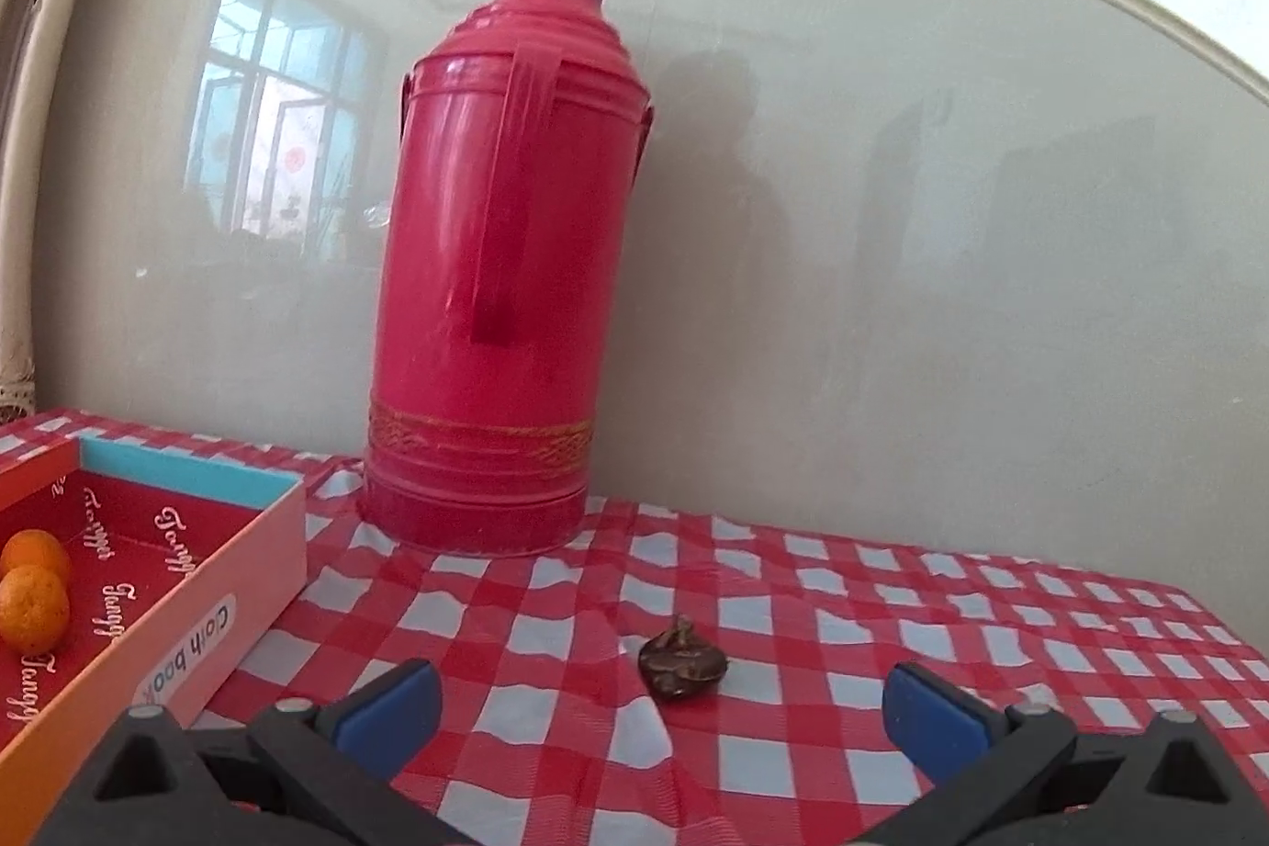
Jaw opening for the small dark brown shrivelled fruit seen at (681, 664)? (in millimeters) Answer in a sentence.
The small dark brown shrivelled fruit seen at (681, 664) has a width of 35 mm.
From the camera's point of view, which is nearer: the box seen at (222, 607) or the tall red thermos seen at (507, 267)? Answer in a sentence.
Depth-wise, of the box seen at (222, 607) and the tall red thermos seen at (507, 267), the nearer is the box.
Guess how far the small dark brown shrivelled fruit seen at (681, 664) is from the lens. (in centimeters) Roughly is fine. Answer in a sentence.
Seen from the camera, the small dark brown shrivelled fruit seen at (681, 664) lies at a depth of 29 cm.
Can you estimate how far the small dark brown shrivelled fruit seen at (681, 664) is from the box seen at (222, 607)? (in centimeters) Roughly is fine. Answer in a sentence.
Measured point to point, the box seen at (222, 607) and the small dark brown shrivelled fruit seen at (681, 664) are 19 cm apart.
